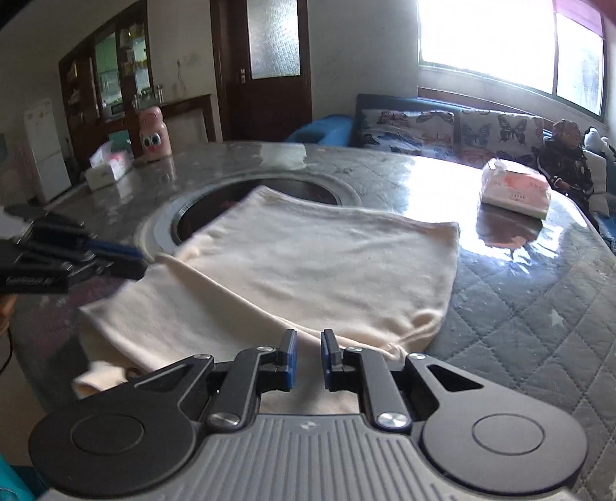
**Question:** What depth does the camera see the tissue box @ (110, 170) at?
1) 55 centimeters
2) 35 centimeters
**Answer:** 1) 55 centimeters

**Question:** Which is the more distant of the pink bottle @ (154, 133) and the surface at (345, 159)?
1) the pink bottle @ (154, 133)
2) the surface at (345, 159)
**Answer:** 1) the pink bottle @ (154, 133)

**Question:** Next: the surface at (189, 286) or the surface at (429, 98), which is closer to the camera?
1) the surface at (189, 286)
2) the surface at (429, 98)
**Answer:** 1) the surface at (189, 286)

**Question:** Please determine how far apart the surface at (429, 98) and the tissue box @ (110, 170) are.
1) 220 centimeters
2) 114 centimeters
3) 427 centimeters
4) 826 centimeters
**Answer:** 1) 220 centimeters

